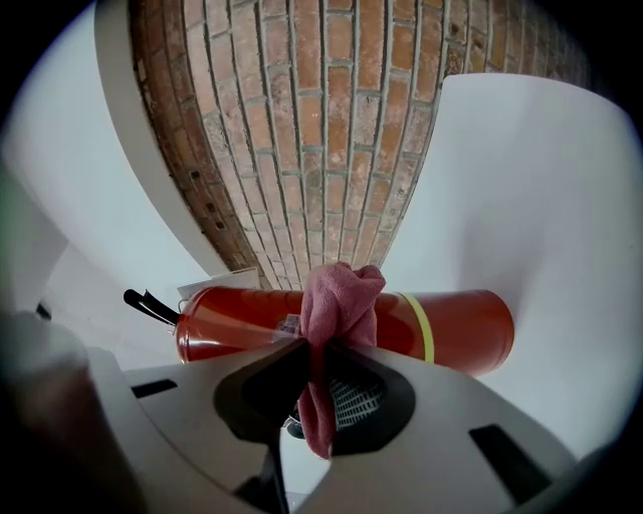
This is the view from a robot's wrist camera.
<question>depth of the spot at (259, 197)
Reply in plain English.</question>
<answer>The picture puts the spot at (259, 197) at a depth of 408 mm.</answer>
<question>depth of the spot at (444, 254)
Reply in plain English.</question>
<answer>The picture puts the spot at (444, 254) at a depth of 251 mm.</answer>
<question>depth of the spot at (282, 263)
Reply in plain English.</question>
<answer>The picture puts the spot at (282, 263) at a depth of 655 mm.</answer>
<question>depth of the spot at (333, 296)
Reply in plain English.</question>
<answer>The picture puts the spot at (333, 296) at a depth of 102 mm.</answer>
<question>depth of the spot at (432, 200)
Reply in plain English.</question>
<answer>The picture puts the spot at (432, 200) at a depth of 279 mm.</answer>
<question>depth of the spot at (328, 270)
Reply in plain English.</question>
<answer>The picture puts the spot at (328, 270) at a depth of 108 mm.</answer>
